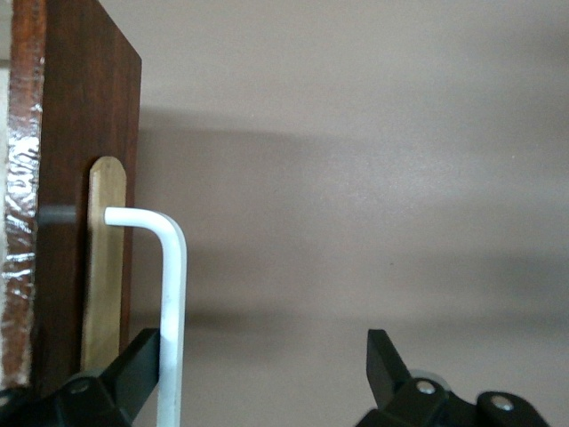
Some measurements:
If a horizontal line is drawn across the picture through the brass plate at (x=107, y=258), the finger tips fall below it.
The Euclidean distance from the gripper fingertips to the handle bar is 53 mm.
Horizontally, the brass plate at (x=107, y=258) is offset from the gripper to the left.
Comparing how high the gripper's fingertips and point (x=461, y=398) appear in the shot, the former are higher.
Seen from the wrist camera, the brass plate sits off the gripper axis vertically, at 45 mm up.
